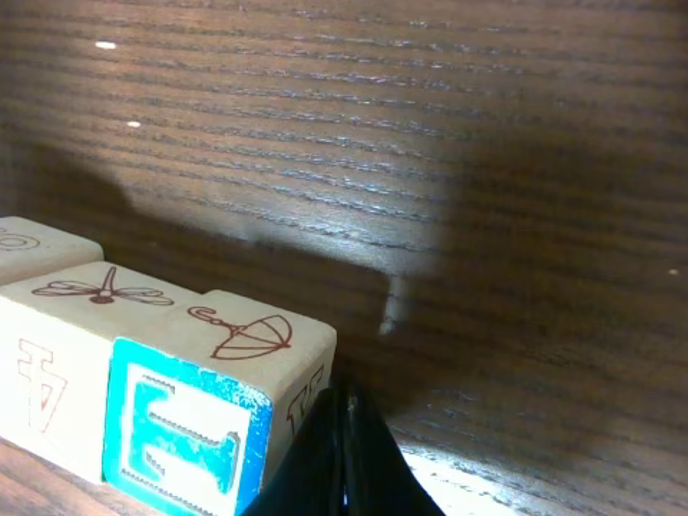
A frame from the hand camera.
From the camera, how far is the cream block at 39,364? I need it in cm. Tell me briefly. 8 cm, roughly.
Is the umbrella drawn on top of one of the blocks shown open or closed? Open
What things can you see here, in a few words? Cream toy blocks, a dark gripper tip, a wooden surface
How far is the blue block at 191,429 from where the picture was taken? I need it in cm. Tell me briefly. Around 7 cm.
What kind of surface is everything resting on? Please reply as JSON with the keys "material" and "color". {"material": "wood grain", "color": "dark brown"}
